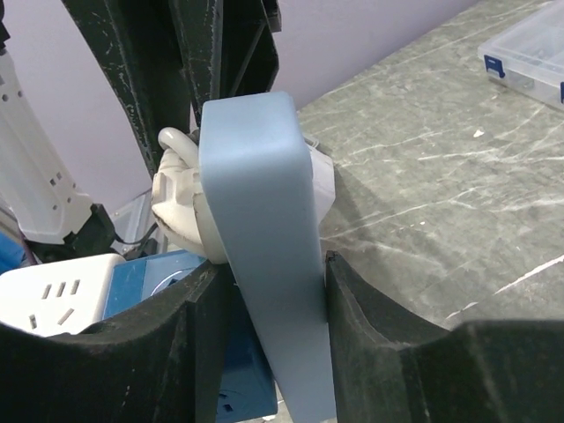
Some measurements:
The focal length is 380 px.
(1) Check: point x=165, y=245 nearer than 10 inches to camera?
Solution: no
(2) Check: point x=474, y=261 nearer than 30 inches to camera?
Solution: yes
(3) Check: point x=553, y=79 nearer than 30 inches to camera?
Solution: yes
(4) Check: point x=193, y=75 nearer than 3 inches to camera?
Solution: no
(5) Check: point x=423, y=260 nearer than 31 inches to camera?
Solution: yes
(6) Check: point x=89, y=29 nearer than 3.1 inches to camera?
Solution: no
